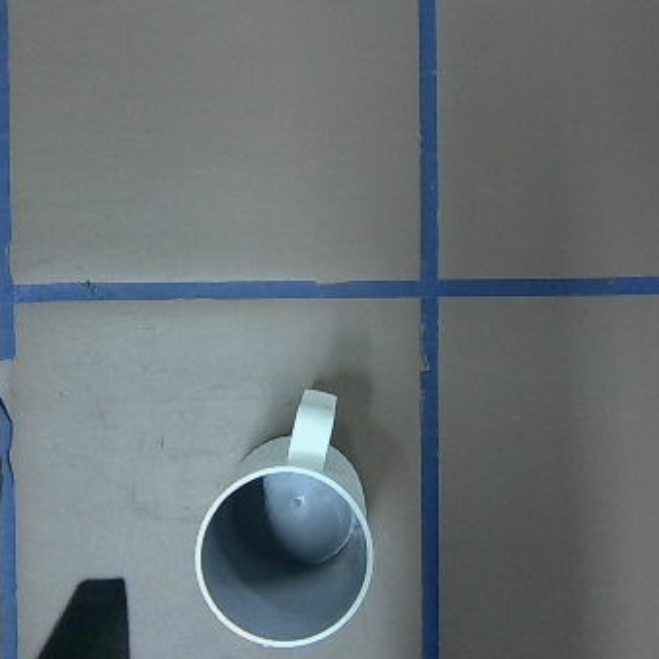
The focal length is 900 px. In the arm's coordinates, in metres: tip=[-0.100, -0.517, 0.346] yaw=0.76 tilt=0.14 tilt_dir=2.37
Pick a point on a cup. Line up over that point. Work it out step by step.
Cup: at (285, 544)
Spot straight below the gripper: (359, 396)
Gap right in the image ≈ -0.044 m
Gap up in the image ≈ -0.084 m
Image right, in the arm's axes = (cos(yaw), sin(yaw)) = (cos(0.76), sin(0.76)) = (0.725, 0.689)
Image up, in the arm's axes = (-sin(yaw), cos(yaw)) = (-0.689, 0.725)
Move = gap right × image right + gap up × image up = -0.044 × (0.725, 0.689) + (-0.084) × (-0.689, 0.725) = (0.026, -0.091) m
Goal = tip + move = (-0.100, -0.517) + (0.026, -0.091) = (-0.074, -0.608) m
Length of the move = √(0.026² + (-0.091)²) = 0.095 m
Lined up before moving (within 0.02 m)? 0.095 ≥ 0.02, so no
